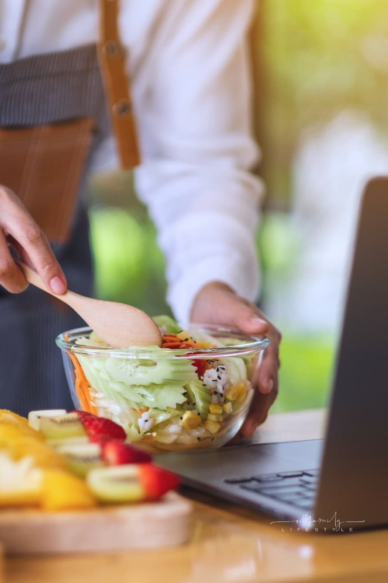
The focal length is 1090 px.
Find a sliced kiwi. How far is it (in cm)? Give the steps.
Position in the image: (116, 484)
Edge pixels: (86, 480), (142, 487)
Size in the image = sqrt((142 - 86)^2 + (487 - 480)^2) = 56 px
Real size ≈ 4.2 cm
Depth = focal length * real size / size in the image = 1090 * 4.2 / 56 = 81.8 cm
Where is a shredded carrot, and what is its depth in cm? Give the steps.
Position in the image: (82, 387)
Edge pixels: (69, 353), (94, 414)
Size in the image = sqrt((94 - 69)^2 + (414 - 353)^2) = 66 px
Real size ≈ 6.5 cm
Depth = focal length * real size / size in the image = 1090 * 6.5 / 66 = 107.3 cm
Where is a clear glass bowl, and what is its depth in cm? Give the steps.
Position in the image: (167, 385)
Edge pixels: (68, 380), (253, 391)
Size in the image = sqrt((253 - 68)^2 + (391 - 380)^2) = 185 px
Real size ≈ 17.5 cm
Depth = focal length * real size / size in the image = 1090 * 17.5 / 185 = 103.1 cm
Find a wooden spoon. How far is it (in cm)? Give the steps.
Position in the image: (106, 316)
Edge pixels: (17, 261), (161, 344)
Size in the image = sqrt((161 - 17)^2 + (344 - 261)^2) = 166 px
Real size ≈ 16.3 cm
Depth = focal length * real size / size in the image = 1090 * 16.3 / 166 = 107.0 cm
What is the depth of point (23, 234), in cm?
107.9
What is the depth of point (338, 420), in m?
0.81
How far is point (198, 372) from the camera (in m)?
1.02
